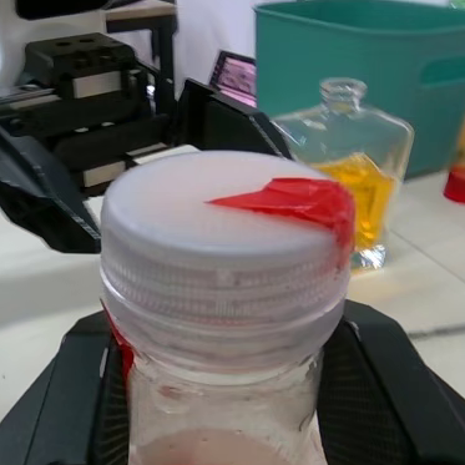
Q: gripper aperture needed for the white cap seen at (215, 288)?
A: approximately 33 mm
